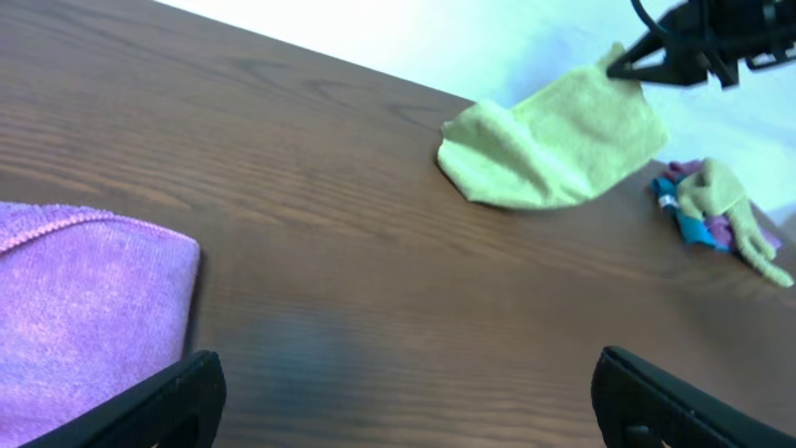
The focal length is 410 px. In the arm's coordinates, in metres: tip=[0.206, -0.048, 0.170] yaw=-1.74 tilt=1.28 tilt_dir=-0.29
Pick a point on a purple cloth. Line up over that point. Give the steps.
Purple cloth: at (97, 268)
Going straight down, the gripper lands: below the picture
Offset right in the picture ≈ -0.123 m
Offset up in the picture ≈ 0.096 m
Picture right, in the arm's axes = (cos(yaw), sin(yaw)) = (cos(-1.74), sin(-1.74)) = (-0.168, -0.986)
Picture up, in the arm's axes = (-sin(yaw), cos(yaw)) = (0.986, -0.168)
Move = offset right · picture right + offset up · picture up = -0.123 · (-0.168, -0.986) + 0.096 · (0.986, -0.168) = (0.115, 0.105) m
New position = tip + move = (0.206, -0.048) + (0.115, 0.105) = (0.321, 0.057) m
Length of the move = √(0.115² + 0.105²) = 0.156 m
Lined up to begin with (within 0.02 m)? 0.156 ≥ 0.02, so no
